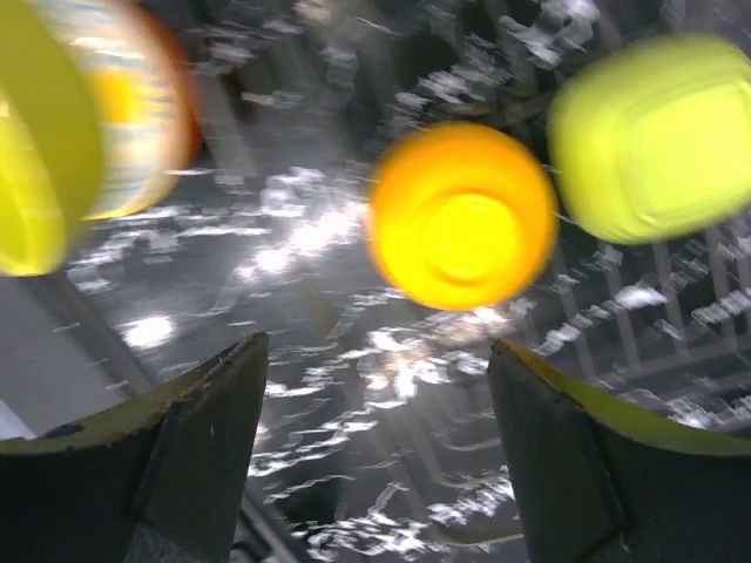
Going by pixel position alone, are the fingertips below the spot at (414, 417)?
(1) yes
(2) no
2

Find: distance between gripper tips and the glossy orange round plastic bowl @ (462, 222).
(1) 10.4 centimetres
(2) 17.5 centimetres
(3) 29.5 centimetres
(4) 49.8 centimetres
1

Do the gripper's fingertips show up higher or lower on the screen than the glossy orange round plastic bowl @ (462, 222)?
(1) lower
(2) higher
1

